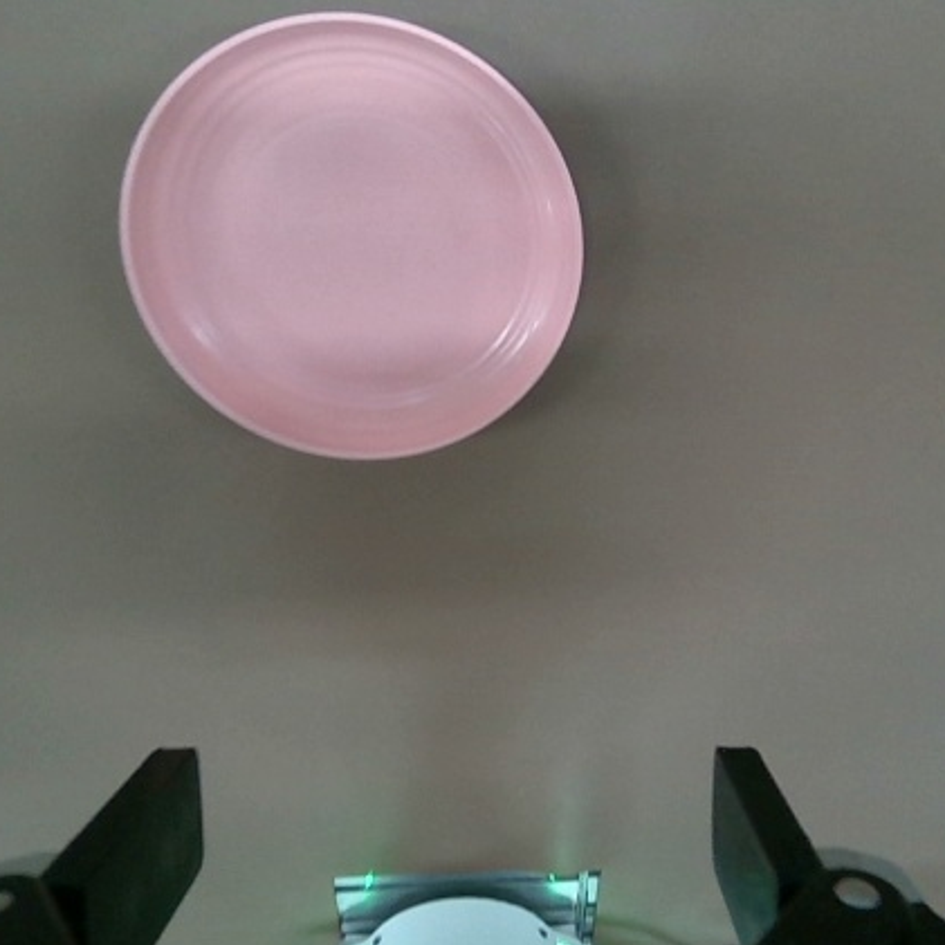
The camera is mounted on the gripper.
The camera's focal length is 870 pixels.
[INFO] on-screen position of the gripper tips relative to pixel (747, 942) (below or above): Above.
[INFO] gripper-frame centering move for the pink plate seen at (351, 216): Left 6.3 centimeters and up 14.2 centimeters.
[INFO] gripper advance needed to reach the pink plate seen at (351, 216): 24.0 centimeters.
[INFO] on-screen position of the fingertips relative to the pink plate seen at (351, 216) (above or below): Below.
